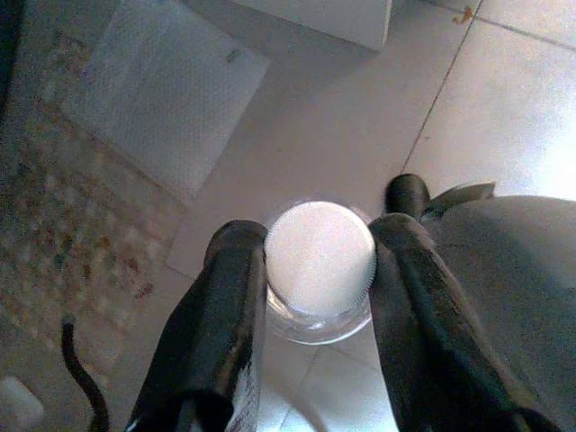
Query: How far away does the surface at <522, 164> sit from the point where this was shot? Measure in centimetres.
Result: approximately 53.5 cm
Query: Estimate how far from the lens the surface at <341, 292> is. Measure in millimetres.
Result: approximately 89 mm
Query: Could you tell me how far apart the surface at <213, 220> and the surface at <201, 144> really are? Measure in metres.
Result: approximately 0.137 m
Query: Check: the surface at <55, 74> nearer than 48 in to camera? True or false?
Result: true
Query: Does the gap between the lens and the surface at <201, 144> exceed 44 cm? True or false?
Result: true
